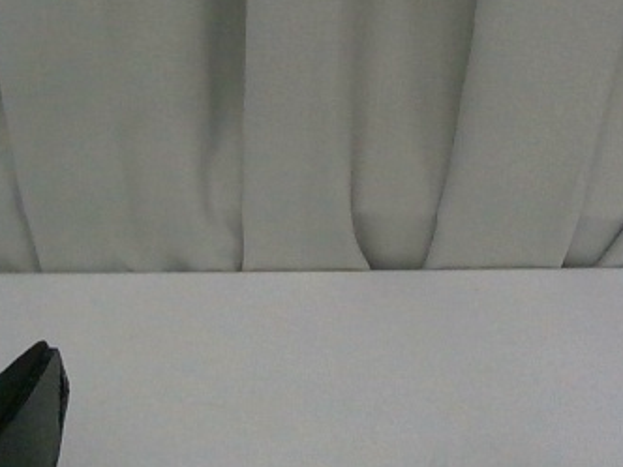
What depth would a depth sensor at the camera report for the point at (x=436, y=220)?
1: 0.271 metres 2: 0.512 metres
Answer: 2
Tell me the distance between the camera and the point at (x=321, y=357).
1: 0.229 metres 2: 0.111 metres 3: 0.476 metres 4: 0.987 metres
Answer: 3
From where this photo was taken, how far away is the point at (x=27, y=280)?
1: 0.530 metres 2: 0.263 metres 3: 0.131 metres 4: 1.067 metres
Answer: 1
What's the 3D distance the point at (x=533, y=149) to the point at (x=85, y=284)?
1: 0.315 metres 2: 0.150 metres
Answer: 1
what's the real distance the point at (x=27, y=280) to the point at (x=316, y=12)
1: 0.293 metres 2: 0.206 metres
Answer: 1
Tell me the distance between the camera and the point at (x=618, y=107).
1: 0.273 metres 2: 0.165 metres 3: 0.451 metres
Answer: 3
In this picture, how far from the camera is the point at (x=316, y=12)?
1: 0.385 metres 2: 0.242 metres
Answer: 1
